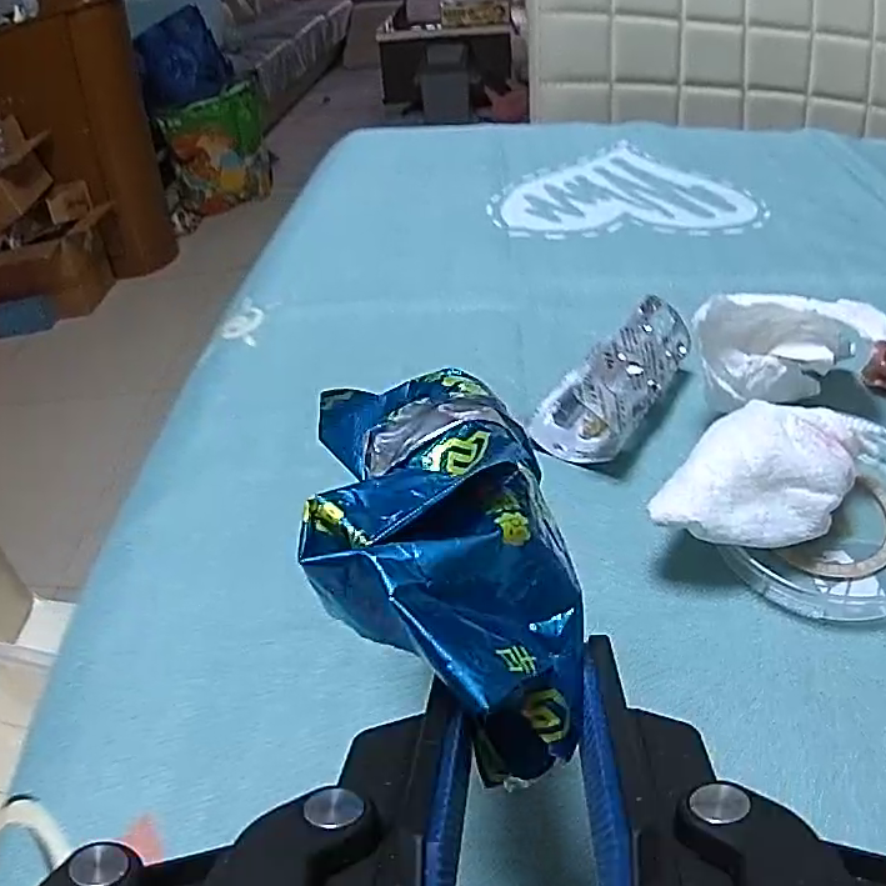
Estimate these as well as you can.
1. With columns numbered from the left edge, is the column shift that would bring the white tissue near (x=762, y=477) to the centre negative or positive?
[A] negative [B] positive
A
2. Bucketing x into two bins where bin 0 is the right half, which does the white tissue fall in, column 1 or column 0?
[A] column 1 [B] column 0
B
3. Suppose the lens is sharp at the distance of the white tissue. Is the blue foil wrapper blurry from being in front of the focus or behind the focus?
[A] in front of the focus [B] behind the focus
A
